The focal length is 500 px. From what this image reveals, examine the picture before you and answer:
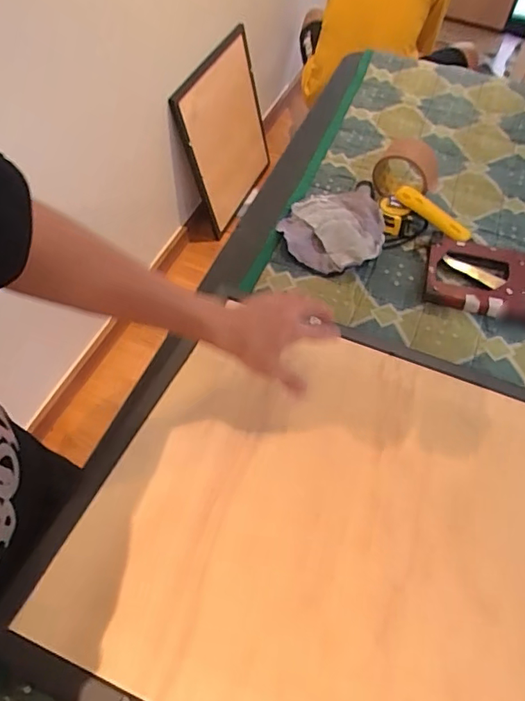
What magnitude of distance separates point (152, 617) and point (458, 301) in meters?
0.52

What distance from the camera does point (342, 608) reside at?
0.44 meters

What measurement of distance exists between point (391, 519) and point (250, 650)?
0.17 metres

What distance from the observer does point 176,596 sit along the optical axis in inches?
17.79

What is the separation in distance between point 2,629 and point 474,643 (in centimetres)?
39.4

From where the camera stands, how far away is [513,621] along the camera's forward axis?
425 millimetres

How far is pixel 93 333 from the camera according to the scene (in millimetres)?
1265

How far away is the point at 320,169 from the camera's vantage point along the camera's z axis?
2.802ft

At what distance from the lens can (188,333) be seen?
47.2cm

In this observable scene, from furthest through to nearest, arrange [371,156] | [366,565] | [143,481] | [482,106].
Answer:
[482,106]
[371,156]
[143,481]
[366,565]

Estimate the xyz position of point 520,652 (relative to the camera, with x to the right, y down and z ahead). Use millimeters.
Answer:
(216, 253, 412)

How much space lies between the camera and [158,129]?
5.009 feet

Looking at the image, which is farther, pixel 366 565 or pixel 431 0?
pixel 431 0

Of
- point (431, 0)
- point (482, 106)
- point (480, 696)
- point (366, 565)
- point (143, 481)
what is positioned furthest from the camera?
point (431, 0)

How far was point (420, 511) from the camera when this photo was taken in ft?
1.61

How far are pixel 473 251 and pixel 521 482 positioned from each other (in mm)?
354

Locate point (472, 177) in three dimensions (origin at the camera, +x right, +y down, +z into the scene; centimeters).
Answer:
(35.8, -29.3, 82.9)

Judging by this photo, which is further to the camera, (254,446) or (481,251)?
(481,251)

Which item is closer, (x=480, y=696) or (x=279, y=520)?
(x=480, y=696)

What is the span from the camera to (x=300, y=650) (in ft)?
1.39

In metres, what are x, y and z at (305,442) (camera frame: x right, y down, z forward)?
(0.047, 0.100, 0.544)

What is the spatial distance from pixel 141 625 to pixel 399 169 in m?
0.78

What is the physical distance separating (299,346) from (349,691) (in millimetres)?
337
